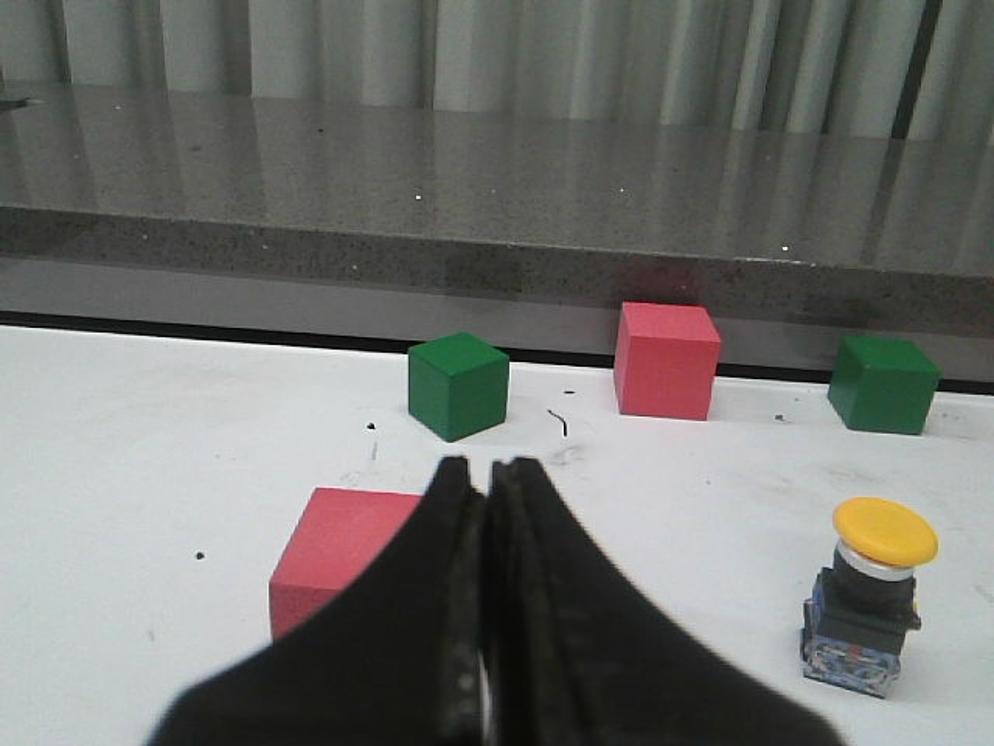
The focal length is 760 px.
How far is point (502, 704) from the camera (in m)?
0.10
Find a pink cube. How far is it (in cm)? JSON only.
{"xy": [668, 350], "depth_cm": 49.7}
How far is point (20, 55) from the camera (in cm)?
112.3
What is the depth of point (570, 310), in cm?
57.1
